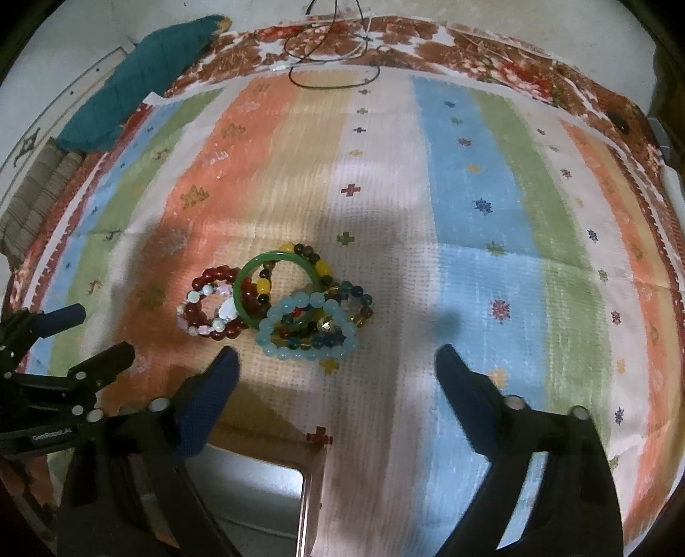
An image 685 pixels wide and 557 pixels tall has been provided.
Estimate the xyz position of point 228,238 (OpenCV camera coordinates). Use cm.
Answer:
(-11.3, -4.2, 24.6)

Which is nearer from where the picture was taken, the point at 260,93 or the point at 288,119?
the point at 288,119

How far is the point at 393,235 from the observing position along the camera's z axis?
0.764 feet

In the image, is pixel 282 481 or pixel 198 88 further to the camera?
pixel 198 88

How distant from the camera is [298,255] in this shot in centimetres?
22.8

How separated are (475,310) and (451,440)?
0.350 ft

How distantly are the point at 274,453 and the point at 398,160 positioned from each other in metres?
0.297

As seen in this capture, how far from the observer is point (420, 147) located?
285 millimetres

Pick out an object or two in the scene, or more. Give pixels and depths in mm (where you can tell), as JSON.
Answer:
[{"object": "metal tin", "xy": [315, 476]}, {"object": "striped cloth", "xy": [471, 214], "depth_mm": 239}]

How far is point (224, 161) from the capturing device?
297 millimetres

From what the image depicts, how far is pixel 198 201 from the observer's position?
271 mm

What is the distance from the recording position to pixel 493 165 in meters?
0.271

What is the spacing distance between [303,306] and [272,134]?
26.0cm

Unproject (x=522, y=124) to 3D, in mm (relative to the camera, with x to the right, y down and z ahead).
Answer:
(318, -274, 321)

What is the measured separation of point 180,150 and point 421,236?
38.1 centimetres

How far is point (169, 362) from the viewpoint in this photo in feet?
0.634

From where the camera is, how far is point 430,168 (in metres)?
0.268

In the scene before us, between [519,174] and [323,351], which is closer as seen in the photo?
[323,351]
